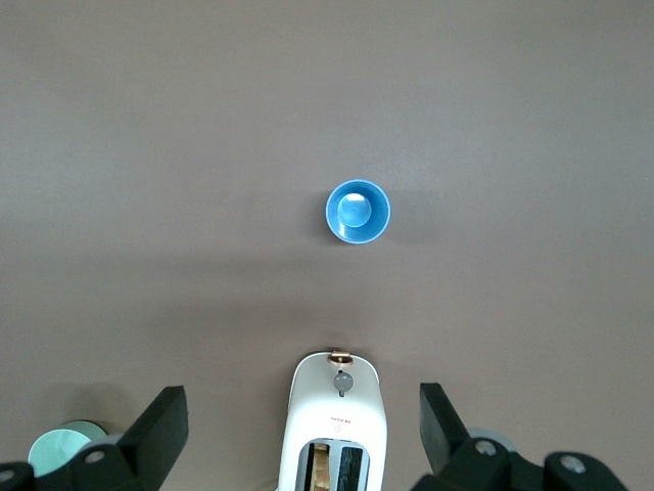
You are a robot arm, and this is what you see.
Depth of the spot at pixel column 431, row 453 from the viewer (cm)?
13.0 cm

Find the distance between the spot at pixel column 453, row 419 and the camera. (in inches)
4.7 in

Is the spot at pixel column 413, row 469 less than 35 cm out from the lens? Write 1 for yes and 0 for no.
0

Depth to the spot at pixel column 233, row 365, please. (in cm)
64.9 cm

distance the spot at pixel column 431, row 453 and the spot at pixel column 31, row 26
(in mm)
776 mm

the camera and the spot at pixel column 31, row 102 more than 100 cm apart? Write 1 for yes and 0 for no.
0

